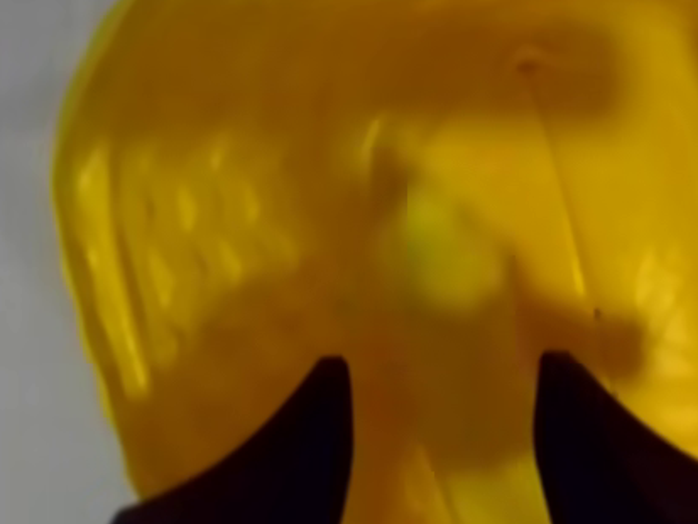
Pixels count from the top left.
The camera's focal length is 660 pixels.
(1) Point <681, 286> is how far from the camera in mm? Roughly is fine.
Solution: 184 mm
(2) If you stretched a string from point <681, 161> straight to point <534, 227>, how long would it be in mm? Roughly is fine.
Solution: 51 mm
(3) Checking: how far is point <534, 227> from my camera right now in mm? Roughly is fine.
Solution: 190 mm
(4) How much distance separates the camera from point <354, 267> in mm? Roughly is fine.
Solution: 194 mm
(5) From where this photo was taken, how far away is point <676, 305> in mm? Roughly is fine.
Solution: 184 mm
